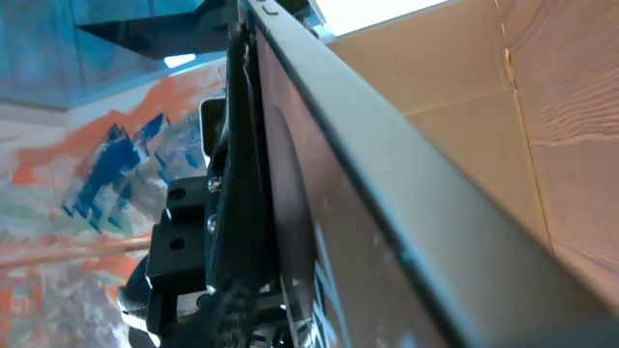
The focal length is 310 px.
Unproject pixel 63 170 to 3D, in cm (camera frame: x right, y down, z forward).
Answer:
(-80.3, -0.6, 102.5)

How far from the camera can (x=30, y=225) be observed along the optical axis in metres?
1.076

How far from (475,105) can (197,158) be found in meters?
0.700

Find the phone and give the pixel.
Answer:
(406, 193)

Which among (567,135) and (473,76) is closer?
(567,135)

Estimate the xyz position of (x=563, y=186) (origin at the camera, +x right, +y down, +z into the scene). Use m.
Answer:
(0.434, 0.023, 0.525)

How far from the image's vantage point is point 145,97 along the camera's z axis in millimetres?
919

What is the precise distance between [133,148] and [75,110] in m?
0.270

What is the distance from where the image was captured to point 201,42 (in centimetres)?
81.4

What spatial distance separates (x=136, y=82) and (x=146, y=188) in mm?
315

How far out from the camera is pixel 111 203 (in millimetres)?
968

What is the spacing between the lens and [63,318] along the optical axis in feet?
3.426

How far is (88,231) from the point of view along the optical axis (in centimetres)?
100.2

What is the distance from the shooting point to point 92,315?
3.289ft

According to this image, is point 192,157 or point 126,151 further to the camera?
point 126,151

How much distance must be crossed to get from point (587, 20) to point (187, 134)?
0.846 metres

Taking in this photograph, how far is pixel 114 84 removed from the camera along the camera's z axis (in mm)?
953

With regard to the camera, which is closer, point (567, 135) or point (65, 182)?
point (567, 135)
